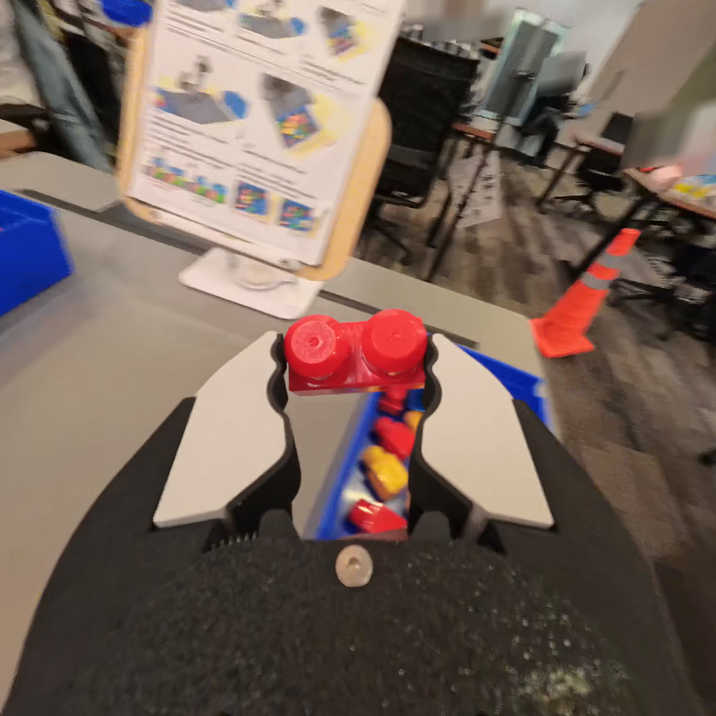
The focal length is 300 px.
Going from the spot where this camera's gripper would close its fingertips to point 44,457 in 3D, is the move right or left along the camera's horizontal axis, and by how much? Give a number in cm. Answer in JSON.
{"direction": "left", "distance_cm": 32.8}

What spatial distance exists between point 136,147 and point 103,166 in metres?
1.15

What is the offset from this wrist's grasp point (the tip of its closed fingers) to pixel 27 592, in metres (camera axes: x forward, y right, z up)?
(0.107, -0.275, -0.205)

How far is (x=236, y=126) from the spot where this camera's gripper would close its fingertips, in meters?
0.41

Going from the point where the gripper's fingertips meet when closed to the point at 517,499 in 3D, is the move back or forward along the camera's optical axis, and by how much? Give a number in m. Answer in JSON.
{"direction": "back", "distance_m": 0.080}

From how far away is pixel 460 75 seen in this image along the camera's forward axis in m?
1.33

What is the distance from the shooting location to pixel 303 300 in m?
0.56

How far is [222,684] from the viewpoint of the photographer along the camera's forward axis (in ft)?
0.12

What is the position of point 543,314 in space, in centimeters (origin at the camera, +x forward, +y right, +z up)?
(210.1, 129.5, 30.4)

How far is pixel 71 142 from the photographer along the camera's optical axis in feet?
3.52

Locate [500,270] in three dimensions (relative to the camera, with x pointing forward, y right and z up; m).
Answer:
(2.406, 1.142, 0.697)

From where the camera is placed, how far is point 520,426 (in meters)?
0.08

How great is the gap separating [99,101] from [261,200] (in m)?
2.95

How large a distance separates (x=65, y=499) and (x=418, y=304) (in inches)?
23.59

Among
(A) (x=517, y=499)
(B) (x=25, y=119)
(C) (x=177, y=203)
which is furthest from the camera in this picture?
(B) (x=25, y=119)

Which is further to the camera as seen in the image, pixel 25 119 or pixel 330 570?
pixel 25 119

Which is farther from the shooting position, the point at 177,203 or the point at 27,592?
the point at 177,203

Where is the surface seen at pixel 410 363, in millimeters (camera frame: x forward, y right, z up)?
(119, 21, -2)

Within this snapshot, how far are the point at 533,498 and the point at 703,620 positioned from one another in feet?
5.67

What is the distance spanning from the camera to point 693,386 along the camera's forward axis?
1.93 metres

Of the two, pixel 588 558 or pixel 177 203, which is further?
pixel 177 203

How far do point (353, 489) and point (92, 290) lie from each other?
503 millimetres

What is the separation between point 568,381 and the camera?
169.6cm

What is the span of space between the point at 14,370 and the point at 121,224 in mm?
368

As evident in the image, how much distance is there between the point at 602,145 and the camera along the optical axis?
3200 millimetres

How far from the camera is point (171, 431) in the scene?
0.256 ft

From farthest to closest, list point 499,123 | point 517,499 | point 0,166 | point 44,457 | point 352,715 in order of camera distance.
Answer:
point 499,123 > point 0,166 > point 44,457 > point 517,499 > point 352,715
